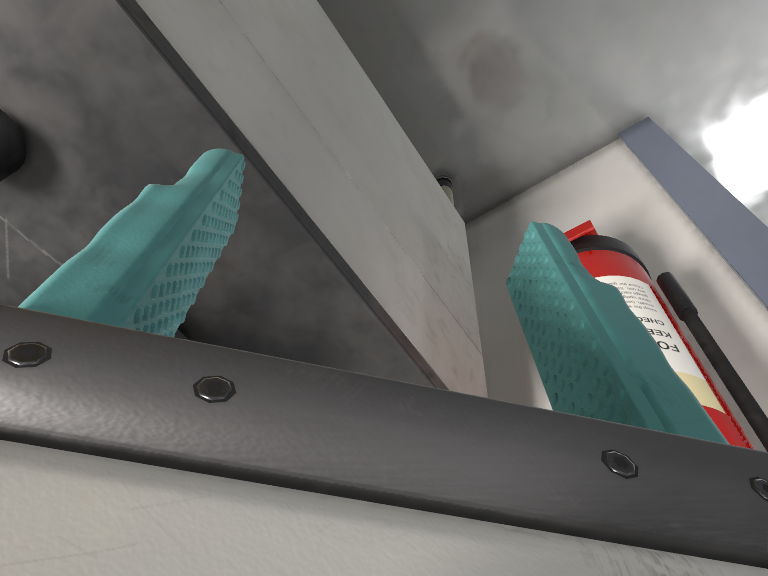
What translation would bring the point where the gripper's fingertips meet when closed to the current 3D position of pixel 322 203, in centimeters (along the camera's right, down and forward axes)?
(-6.2, -6.5, 41.1)

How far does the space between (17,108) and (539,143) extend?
39.73 inches

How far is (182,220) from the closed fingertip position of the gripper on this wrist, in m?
0.072

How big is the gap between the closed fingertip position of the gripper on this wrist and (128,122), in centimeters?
33.8

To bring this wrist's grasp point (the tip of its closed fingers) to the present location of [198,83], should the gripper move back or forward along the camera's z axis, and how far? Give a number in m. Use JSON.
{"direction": "forward", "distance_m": 0.256}

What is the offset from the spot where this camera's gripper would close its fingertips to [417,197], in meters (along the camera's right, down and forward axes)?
(0.055, -0.127, 0.771)

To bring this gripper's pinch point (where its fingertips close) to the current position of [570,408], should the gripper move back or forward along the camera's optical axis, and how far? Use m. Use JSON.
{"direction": "back", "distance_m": 0.054}

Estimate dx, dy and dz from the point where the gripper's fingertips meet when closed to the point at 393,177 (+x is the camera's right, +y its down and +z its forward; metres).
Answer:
(0.015, -0.146, 0.699)

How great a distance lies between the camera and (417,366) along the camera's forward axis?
0.557 meters

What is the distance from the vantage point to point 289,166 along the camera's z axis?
567 millimetres

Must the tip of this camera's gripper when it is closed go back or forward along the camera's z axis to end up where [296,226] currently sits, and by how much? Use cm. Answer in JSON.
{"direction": "forward", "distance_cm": 29.8}

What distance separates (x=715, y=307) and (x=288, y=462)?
2.652ft

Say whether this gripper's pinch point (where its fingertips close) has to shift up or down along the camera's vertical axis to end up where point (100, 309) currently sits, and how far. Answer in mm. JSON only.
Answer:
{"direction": "down", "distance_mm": 24}

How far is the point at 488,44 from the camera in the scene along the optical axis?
1136 millimetres

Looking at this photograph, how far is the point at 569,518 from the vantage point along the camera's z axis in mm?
64

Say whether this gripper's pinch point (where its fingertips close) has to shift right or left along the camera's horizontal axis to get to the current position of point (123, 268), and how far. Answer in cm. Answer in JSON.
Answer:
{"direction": "left", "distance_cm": 4.5}

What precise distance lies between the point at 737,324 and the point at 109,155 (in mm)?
700

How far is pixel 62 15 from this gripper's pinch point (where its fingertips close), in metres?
0.353

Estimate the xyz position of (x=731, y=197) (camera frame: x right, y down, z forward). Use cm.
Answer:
(50.9, -13.3, 86.4)

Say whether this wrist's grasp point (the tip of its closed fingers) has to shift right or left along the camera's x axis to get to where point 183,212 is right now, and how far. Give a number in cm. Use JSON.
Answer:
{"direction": "left", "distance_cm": 4.4}
